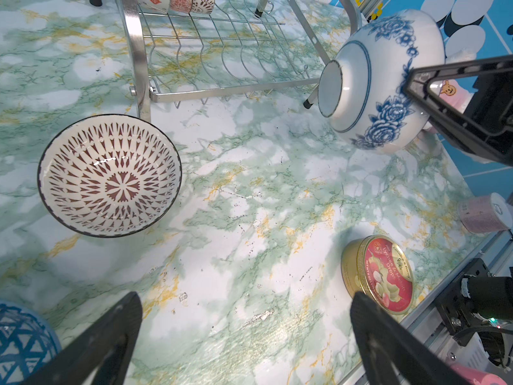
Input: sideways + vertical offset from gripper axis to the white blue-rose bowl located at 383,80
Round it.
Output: 4 in to the right / 3 in up
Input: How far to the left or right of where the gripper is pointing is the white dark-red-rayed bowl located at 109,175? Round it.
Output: 6 in to the left
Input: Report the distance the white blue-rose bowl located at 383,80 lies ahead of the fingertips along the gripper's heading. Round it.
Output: 5 in
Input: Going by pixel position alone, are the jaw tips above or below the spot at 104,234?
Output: below
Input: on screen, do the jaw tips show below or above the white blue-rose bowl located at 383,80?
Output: below
